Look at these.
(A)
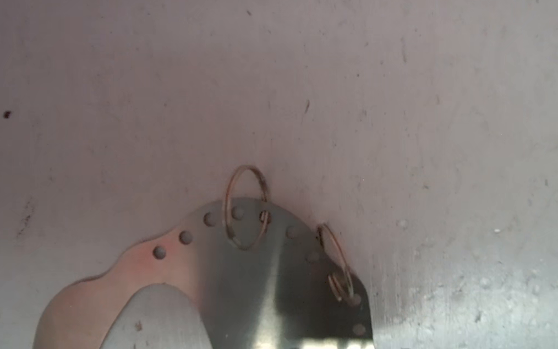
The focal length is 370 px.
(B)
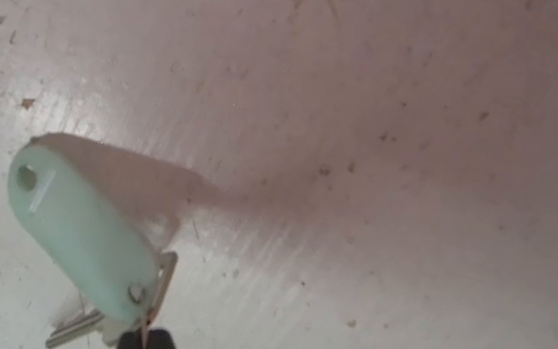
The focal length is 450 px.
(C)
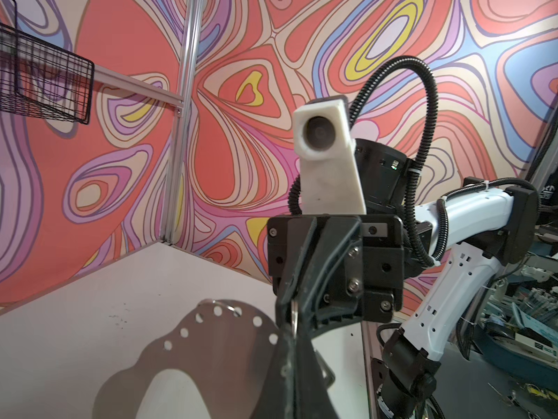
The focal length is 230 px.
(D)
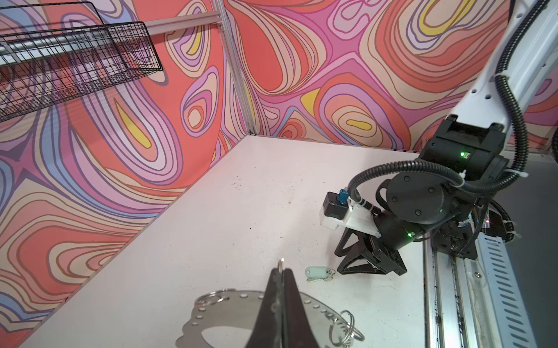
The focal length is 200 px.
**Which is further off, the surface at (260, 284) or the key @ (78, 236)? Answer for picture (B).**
the surface at (260, 284)

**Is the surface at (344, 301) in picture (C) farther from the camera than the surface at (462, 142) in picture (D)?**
no

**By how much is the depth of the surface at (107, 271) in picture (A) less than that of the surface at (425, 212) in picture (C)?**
6.8 inches

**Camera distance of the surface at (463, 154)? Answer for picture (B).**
about 4.8 inches

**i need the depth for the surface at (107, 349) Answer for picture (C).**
about 17.9 inches

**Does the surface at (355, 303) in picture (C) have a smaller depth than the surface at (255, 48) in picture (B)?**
no

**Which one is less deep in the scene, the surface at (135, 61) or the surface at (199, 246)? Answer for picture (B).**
the surface at (135, 61)

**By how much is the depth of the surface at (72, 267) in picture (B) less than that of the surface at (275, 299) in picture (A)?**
0.9 inches

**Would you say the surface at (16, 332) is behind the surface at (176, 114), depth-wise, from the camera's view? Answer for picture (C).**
no

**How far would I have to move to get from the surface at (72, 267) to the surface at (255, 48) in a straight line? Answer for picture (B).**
about 2.6 inches

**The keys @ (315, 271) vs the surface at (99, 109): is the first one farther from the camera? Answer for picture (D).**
no

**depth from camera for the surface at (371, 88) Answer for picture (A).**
about 4.5 inches

